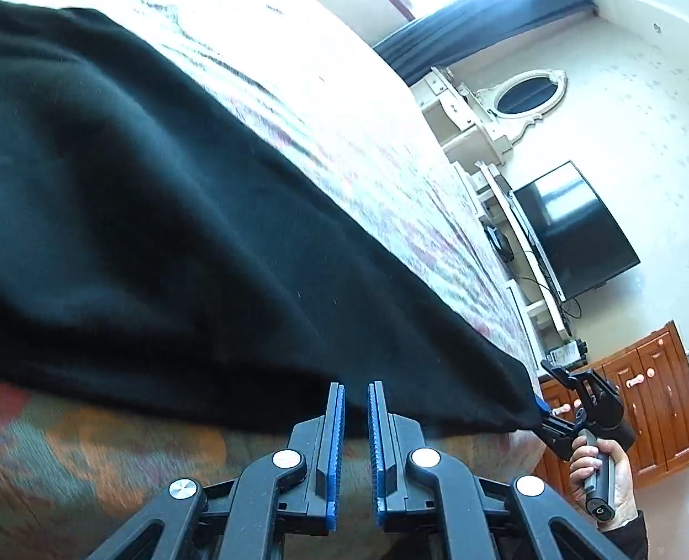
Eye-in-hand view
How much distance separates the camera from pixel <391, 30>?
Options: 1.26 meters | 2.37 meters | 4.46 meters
2.37 meters
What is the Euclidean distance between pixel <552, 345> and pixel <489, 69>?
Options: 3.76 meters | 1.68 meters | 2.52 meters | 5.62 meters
2.52 meters
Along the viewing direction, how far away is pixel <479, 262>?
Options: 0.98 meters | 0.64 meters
0.64 meters
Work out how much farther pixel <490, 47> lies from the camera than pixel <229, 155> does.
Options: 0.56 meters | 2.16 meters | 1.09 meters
2.16 meters
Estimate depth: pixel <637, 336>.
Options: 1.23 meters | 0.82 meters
1.23 meters
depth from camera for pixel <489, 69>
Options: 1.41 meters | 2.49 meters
2.49 meters
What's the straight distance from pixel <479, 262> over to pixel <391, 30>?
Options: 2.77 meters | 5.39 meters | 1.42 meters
2.77 meters
